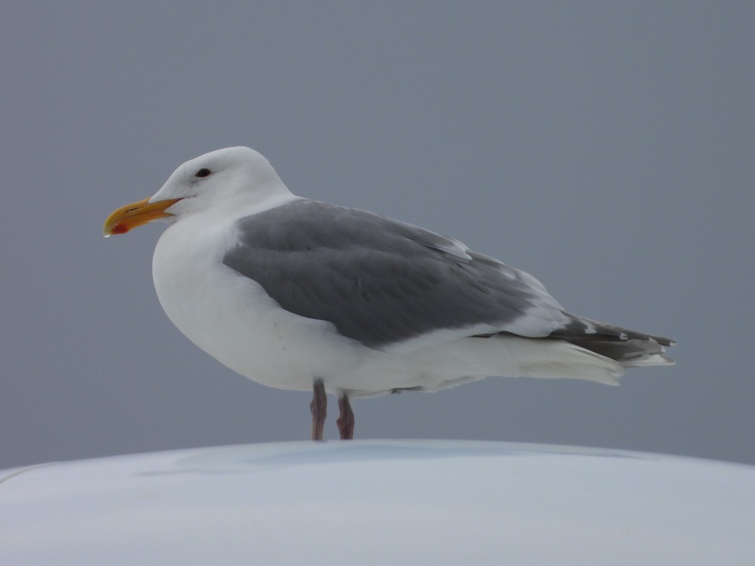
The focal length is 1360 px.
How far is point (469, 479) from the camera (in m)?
0.940
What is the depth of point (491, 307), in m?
1.364
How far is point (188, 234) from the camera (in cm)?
140.5
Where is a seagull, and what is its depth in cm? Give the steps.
Pixel: (352, 297)
Edges: (103, 229), (665, 365)
Apparent size = √((665 - 103)² + (365 - 229)²) = 578 px
True size ≈ 58.0 cm
Distance = focal length × true size / apparent size = 1360 × 58.0 / 578 = 136.5 cm
